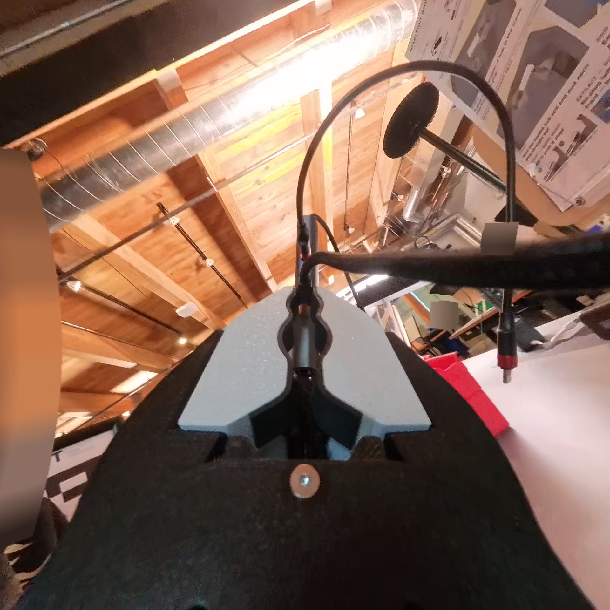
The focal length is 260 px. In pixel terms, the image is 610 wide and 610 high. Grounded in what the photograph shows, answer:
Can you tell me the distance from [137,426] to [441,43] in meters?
0.660

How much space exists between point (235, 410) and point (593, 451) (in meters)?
0.293

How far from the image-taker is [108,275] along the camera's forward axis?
2988mm

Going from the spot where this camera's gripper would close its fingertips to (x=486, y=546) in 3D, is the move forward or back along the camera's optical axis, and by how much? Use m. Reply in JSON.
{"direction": "back", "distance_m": 0.102}

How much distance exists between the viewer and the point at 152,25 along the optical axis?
1.254 m

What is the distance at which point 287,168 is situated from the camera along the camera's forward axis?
3.216 m

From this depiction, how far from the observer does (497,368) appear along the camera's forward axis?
0.576 m

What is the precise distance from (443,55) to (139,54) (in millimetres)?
1404

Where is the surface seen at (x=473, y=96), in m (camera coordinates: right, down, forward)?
(0.273, -0.337, 0.414)

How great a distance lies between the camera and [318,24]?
1.948m

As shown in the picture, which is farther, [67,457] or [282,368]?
[67,457]

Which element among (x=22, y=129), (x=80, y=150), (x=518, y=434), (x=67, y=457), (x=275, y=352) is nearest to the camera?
(x=275, y=352)

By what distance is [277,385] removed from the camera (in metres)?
0.074

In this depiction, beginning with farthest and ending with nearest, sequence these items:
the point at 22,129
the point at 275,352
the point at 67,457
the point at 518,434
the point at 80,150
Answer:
the point at 80,150 > the point at 22,129 > the point at 67,457 > the point at 518,434 > the point at 275,352

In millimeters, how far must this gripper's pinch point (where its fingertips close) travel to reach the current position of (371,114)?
4120

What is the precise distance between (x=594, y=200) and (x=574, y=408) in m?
0.241

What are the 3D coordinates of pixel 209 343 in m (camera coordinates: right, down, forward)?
(-0.033, 0.013, 0.089)

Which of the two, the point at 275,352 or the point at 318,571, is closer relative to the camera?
the point at 318,571

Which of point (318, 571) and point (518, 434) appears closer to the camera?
point (318, 571)

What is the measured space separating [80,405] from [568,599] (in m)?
5.700

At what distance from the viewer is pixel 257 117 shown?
1.768m

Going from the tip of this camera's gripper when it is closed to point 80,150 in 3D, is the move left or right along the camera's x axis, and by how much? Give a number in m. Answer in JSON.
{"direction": "left", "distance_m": 1.744}

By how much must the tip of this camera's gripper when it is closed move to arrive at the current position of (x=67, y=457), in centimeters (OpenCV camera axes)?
(-48.0, 31.6, 37.3)

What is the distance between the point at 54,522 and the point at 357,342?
16.58 inches

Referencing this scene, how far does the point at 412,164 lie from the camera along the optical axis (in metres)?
3.892

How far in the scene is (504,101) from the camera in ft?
1.213

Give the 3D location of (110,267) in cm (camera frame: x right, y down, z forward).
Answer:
(-221.8, -43.4, 292.2)
